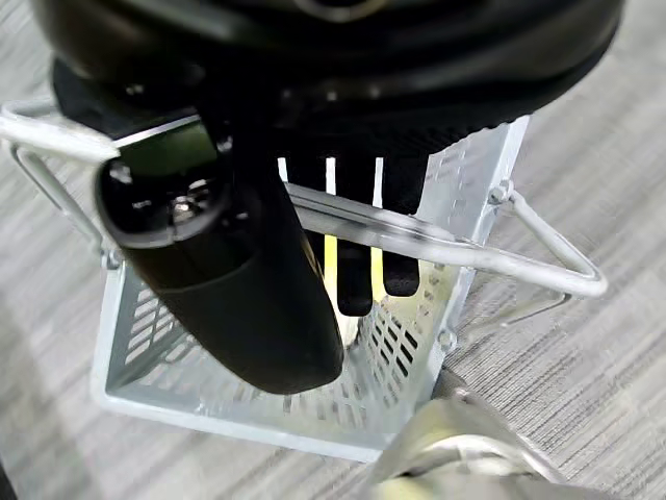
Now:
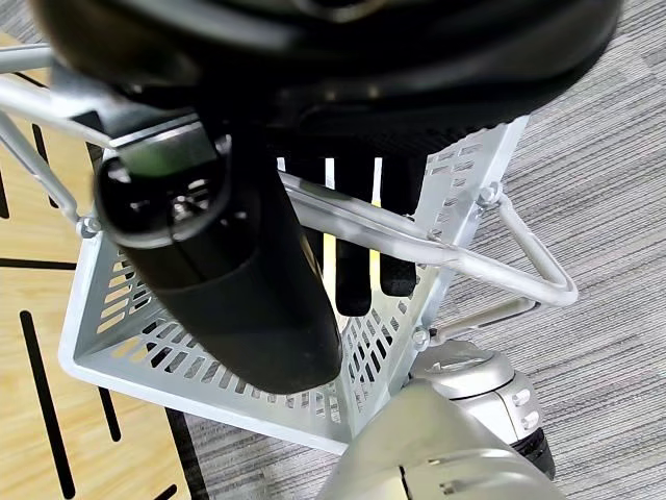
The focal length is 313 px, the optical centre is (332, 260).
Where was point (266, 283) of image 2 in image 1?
on the gripper
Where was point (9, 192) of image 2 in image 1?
out of view
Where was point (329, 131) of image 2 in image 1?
on the gripper
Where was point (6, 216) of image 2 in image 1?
out of view
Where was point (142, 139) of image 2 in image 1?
moved
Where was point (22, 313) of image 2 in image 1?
out of view
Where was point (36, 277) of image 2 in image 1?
out of view
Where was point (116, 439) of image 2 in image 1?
out of view
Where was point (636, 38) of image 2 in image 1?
hidden
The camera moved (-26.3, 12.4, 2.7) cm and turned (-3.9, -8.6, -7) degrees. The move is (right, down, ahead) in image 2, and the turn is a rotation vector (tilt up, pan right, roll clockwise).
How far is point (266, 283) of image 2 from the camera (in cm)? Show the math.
Same point in image 1: it moves with the camera, so can't triangulate
Depth ≈ 7.0 cm
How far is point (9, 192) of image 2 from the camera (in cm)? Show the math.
Same point in image 1: out of view, so can't triangulate
Depth ≈ 58.0 cm
